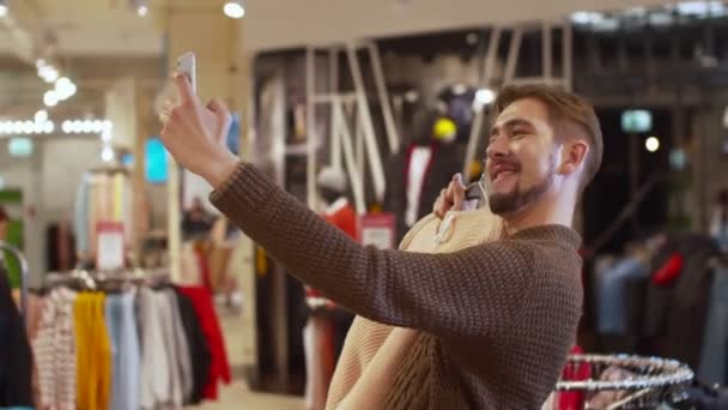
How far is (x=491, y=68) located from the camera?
7.30 meters

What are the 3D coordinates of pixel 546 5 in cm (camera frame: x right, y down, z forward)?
(125, -137, 711)

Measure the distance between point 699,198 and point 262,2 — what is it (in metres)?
3.94

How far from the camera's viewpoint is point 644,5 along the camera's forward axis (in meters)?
6.85

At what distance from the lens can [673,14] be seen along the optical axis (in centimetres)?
721

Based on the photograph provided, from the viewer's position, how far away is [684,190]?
7430 millimetres

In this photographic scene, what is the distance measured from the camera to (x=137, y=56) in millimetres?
10719

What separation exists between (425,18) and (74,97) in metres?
4.52

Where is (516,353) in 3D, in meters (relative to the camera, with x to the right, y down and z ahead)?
(0.21, 0.21, 1.46)

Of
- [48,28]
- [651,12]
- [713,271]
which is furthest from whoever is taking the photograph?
[48,28]

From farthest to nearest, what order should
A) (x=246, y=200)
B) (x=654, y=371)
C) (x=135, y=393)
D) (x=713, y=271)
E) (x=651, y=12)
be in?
(x=651, y=12)
(x=713, y=271)
(x=135, y=393)
(x=654, y=371)
(x=246, y=200)

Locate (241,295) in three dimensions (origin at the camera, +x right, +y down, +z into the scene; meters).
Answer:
(-1.10, 0.81, 9.30)

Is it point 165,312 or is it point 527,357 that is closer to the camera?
point 527,357

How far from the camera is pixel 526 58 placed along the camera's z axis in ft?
23.7

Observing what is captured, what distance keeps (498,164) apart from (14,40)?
9233 millimetres

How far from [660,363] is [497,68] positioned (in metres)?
4.63

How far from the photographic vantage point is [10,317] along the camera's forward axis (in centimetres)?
385

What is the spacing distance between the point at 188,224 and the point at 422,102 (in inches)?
115

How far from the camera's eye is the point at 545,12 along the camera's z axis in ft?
23.4

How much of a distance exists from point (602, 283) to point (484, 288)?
602 centimetres

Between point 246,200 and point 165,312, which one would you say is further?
point 165,312

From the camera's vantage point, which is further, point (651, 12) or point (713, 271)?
point (651, 12)

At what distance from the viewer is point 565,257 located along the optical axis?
1564mm
